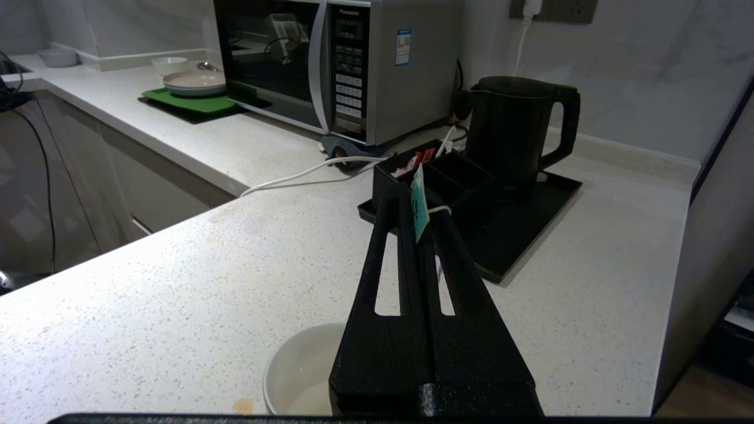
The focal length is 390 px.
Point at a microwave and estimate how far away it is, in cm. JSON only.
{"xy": [339, 65], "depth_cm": 70.7}
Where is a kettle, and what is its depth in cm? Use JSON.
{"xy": [509, 100], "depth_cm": 56.3}
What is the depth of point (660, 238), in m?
0.578
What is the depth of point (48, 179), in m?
1.375
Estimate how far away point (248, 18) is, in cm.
80.9
